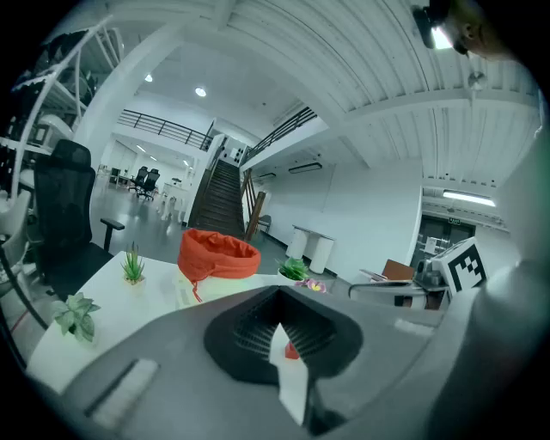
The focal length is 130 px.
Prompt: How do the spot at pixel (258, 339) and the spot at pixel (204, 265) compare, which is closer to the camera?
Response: The spot at pixel (258, 339), by the look of it.

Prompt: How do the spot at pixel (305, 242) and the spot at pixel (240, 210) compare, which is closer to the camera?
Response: The spot at pixel (305, 242), by the look of it.

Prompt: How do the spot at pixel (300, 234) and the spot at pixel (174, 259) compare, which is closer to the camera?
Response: The spot at pixel (174, 259), by the look of it.

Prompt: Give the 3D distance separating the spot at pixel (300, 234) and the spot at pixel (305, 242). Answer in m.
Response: ~0.22 meters

